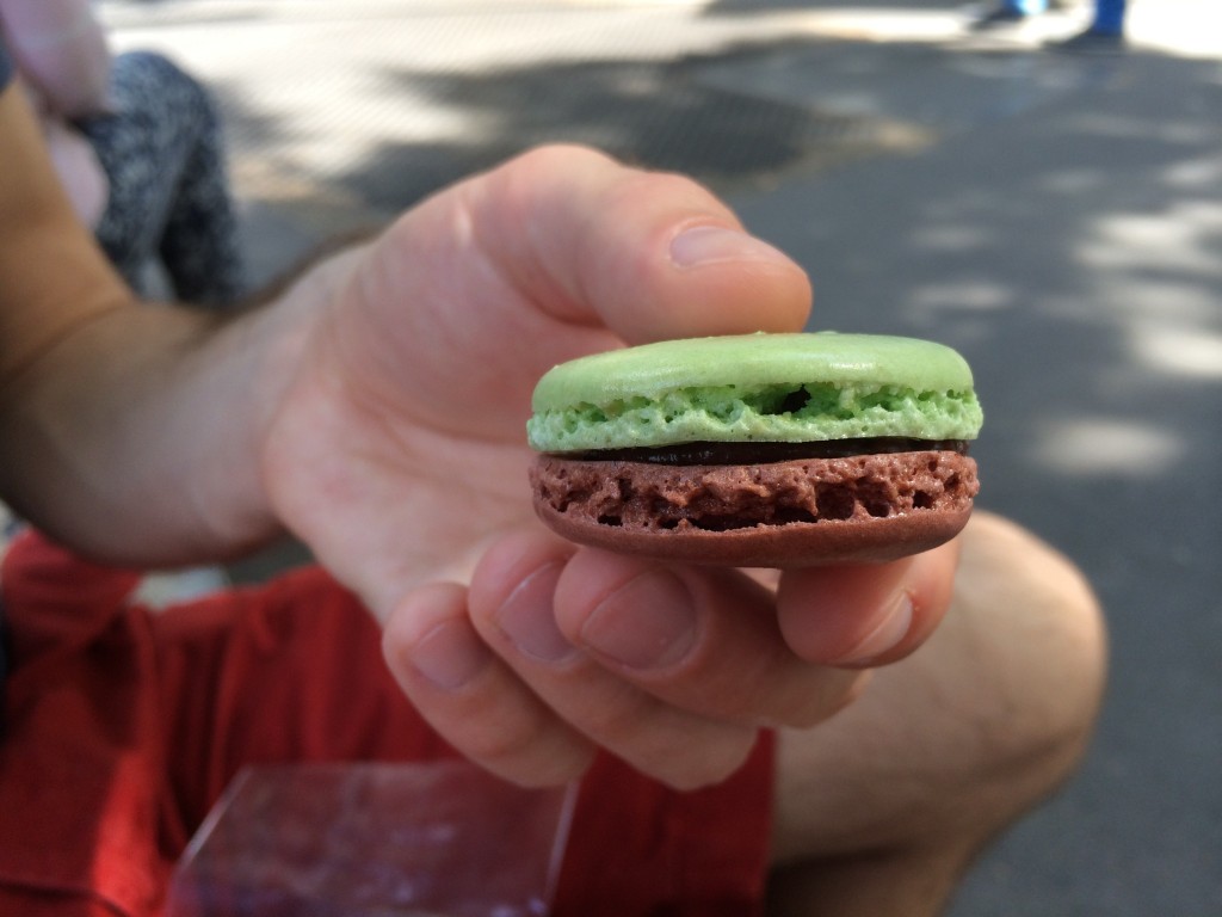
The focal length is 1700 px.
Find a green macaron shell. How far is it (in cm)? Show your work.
Pixel: (754, 392)
Edge pixels: (535, 402), (970, 385)
Size in pixels = √((970 − 535)² + (402 − 385)²) = 435 px
Physical size ≈ 4.7 cm
Distance from the camera = focal length × physical size ÷ size in pixels = 1700 × 4.7 ÷ 435 = 18.4 cm
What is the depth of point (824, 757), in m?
0.265
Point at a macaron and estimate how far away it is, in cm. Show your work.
Pixel: (758, 450)
Edge pixels: (538, 450), (967, 447)
Size in pixels = √((967 − 538)² + (450 − 447)²) = 429 px
Physical size ≈ 4.6 cm
Distance from the camera = focal length × physical size ÷ size in pixels = 1700 × 4.6 ÷ 429 = 18.2 cm
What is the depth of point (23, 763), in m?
0.245
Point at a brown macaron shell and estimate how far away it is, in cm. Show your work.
Pixel: (761, 505)
Edge pixels: (535, 505), (970, 505)
Size in pixels = 970 − 535 = 435 px
Physical size ≈ 4.7 cm
Distance from the camera = focal length × physical size ÷ size in pixels = 1700 × 4.7 ÷ 435 = 18.4 cm
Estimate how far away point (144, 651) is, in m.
0.268
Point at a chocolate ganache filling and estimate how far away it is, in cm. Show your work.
Pixel: (769, 451)
Edge pixels: (556, 455), (967, 444)
Size in pixels = √((967 − 556)² + (455 − 444)²) = 411 px
Physical size ≈ 4.5 cm
Distance from the camera = focal length × physical size ÷ size in pixels = 1700 × 4.5 ÷ 411 = 18.6 cm
